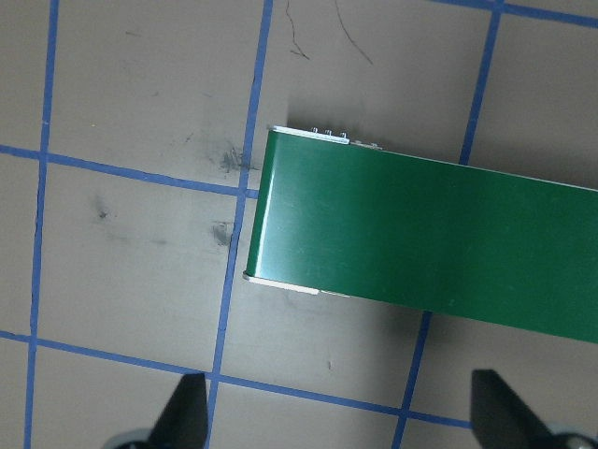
Comparing the long green conveyor belt at <421, 238> with the point at <436, 348>, the object at greater depth is the point at <436, 348>.
In the comparison between the point at <309, 409> and the point at <420, 160>, the closer to the camera is the point at <420, 160>.
The point at <216, 183> is at a depth of 20 inches.
As the crow flies, the long green conveyor belt at <421, 238> to the point at <215, 55> is 12 inches.
The range from the camera to the point at <215, 55> is 19 inches.
The point at <216, 183> lies at a distance from the point at <194, 65> of about 5 inches.
